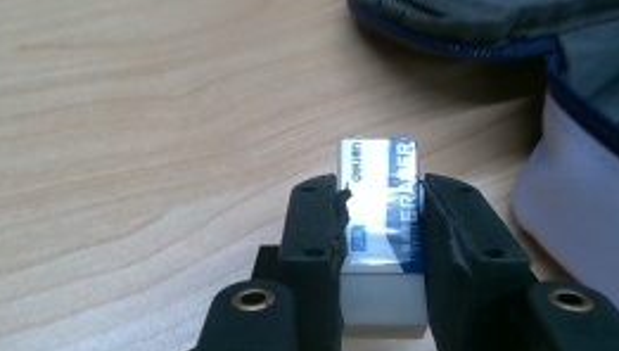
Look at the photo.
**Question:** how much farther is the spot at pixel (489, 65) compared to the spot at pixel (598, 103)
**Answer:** Around 3.1 cm deeper.

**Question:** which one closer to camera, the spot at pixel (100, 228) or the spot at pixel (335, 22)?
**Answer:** Going with the spot at pixel (100, 228).

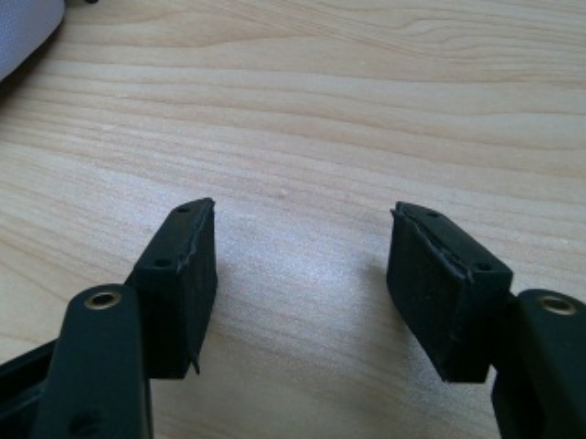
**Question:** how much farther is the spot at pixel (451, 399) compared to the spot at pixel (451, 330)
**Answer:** Around 2.4 cm deeper.

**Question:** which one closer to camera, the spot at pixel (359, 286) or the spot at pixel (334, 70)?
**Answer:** Going with the spot at pixel (359, 286).

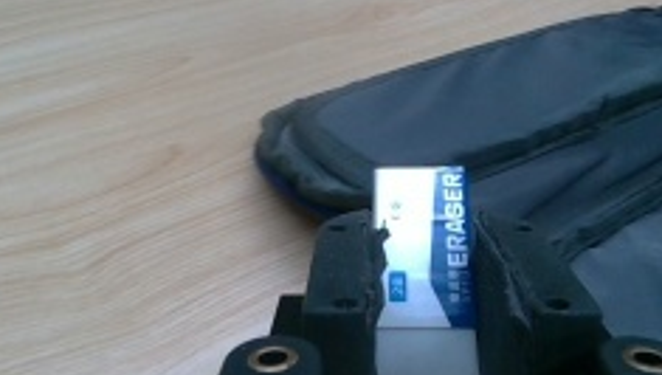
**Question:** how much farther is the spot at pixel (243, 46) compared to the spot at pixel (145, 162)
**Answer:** Around 6.1 cm deeper.

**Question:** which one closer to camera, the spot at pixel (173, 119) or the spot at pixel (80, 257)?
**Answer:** Going with the spot at pixel (80, 257).

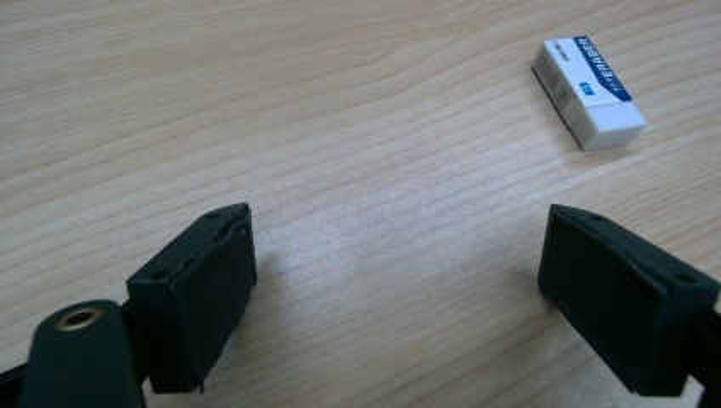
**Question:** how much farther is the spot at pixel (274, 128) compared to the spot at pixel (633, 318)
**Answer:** Around 6.4 cm deeper.

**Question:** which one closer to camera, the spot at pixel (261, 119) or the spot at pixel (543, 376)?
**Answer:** Going with the spot at pixel (543, 376).

